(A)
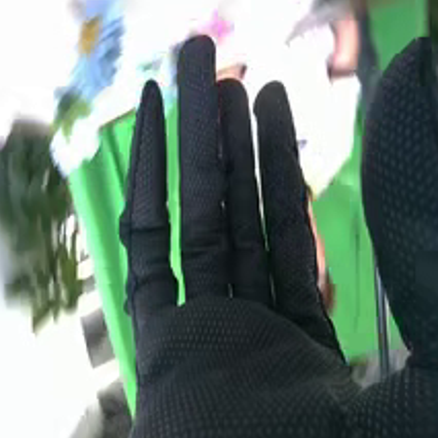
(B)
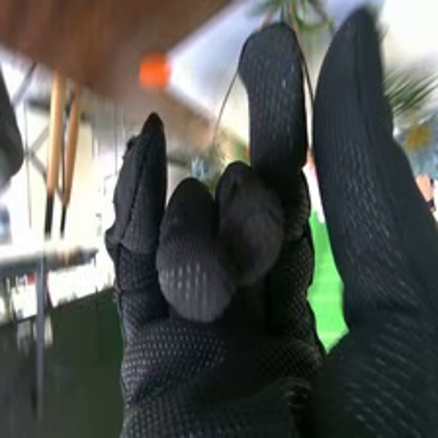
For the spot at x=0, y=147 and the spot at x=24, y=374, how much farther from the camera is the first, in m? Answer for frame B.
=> 0.150 meters
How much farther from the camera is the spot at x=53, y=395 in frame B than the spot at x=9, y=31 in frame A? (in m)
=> 0.491 meters
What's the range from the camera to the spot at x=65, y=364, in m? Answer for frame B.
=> 0.633 meters
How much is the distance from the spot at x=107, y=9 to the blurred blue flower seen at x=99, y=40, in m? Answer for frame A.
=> 0.019 meters
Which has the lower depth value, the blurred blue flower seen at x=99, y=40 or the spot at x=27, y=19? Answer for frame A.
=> the spot at x=27, y=19
